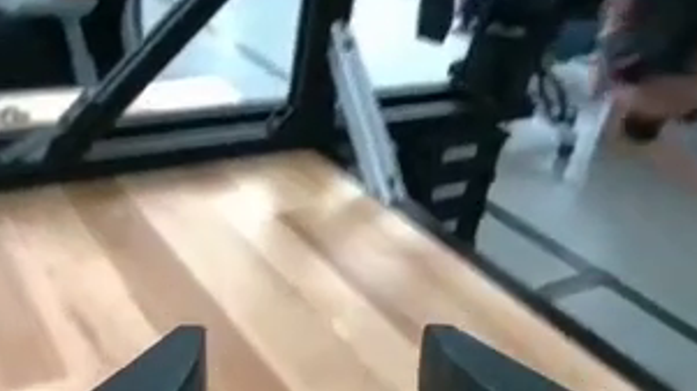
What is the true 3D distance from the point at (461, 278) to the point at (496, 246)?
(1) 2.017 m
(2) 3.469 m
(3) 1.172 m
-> (1) 2.017 m
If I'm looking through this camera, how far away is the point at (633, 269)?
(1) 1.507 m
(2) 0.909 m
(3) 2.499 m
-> (3) 2.499 m
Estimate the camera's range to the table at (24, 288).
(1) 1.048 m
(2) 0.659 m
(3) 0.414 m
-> (3) 0.414 m
